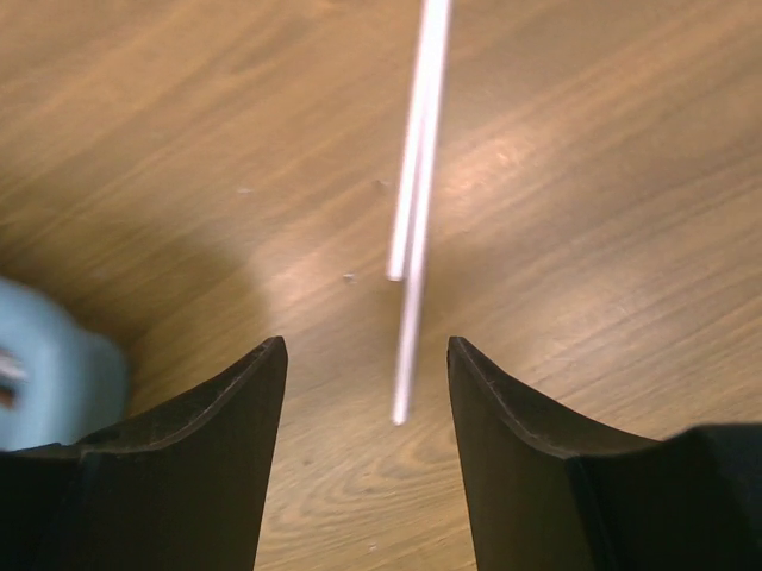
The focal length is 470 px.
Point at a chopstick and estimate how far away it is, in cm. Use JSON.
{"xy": [406, 267], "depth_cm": 22.4}
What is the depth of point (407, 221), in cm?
22.2
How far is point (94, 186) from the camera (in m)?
0.238
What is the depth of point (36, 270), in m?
0.246
